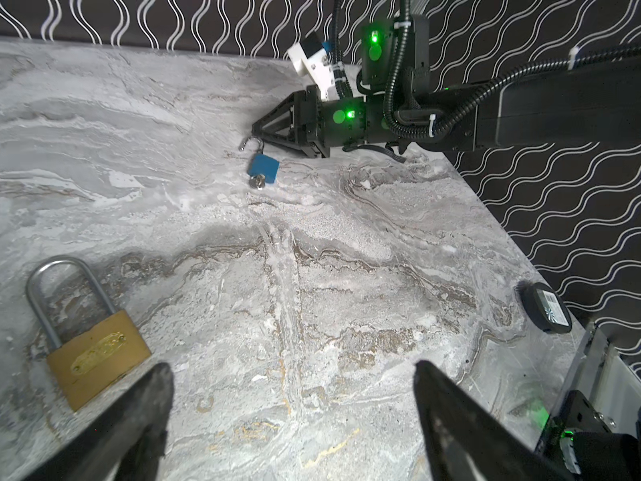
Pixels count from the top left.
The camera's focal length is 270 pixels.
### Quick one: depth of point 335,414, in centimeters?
Approximately 28.2 centimeters

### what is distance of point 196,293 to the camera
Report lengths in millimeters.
Approximately 266 millimeters

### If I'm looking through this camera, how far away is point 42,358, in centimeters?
Approximately 19.3 centimeters

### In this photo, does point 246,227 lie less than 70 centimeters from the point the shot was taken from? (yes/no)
Yes

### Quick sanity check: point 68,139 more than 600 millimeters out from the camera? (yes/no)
No

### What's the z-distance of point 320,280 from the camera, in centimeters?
Approximately 34.2 centimeters

